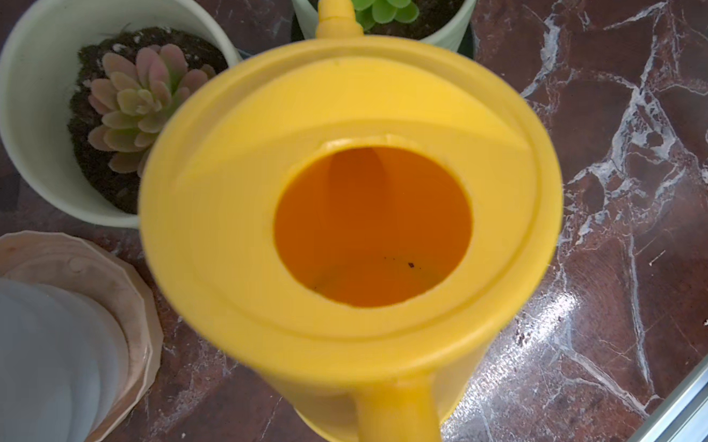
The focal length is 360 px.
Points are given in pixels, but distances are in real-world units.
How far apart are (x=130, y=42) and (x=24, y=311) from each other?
0.135 metres

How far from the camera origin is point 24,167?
0.184 m

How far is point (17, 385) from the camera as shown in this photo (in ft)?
0.575

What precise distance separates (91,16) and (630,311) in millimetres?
375

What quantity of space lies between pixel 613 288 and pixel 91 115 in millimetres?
351

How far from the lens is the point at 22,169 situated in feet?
0.602

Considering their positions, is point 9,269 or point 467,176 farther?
point 9,269

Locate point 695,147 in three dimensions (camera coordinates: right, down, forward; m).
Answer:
(0.278, -0.057, 0.258)

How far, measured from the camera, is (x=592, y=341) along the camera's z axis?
25.1 cm

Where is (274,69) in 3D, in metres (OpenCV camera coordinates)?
(-0.017, -0.032, 0.090)

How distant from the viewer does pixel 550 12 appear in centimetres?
27.6

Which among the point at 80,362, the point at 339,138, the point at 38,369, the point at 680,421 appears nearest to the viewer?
the point at 339,138

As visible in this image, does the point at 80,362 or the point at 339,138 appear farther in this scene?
the point at 80,362

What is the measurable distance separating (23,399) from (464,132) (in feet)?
0.694

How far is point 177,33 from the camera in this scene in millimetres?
213

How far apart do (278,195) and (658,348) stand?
323 mm

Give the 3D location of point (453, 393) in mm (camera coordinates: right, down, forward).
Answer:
(25, 40, 84)

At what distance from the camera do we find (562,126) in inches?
10.54

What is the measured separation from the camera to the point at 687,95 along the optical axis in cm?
26.2

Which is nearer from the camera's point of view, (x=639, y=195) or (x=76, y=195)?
(x=76, y=195)

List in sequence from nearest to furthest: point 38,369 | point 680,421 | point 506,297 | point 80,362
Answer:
point 506,297 < point 38,369 < point 80,362 < point 680,421

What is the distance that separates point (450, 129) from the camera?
0.084m

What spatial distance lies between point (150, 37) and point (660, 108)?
351 millimetres
